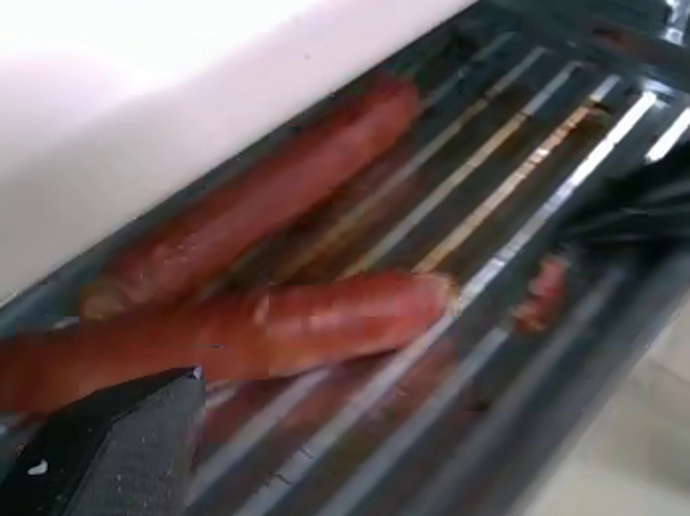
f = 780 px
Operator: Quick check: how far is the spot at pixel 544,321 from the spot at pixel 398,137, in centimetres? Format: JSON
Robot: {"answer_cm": 7.8}
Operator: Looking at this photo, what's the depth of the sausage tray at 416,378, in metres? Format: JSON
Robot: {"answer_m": 0.186}
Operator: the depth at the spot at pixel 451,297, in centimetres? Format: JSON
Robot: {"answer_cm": 19.8}
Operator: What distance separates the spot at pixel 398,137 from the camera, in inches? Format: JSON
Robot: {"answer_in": 9.4}
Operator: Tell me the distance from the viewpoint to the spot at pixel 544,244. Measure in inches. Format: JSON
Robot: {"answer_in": 8.1}
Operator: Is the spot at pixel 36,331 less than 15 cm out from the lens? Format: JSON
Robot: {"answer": false}
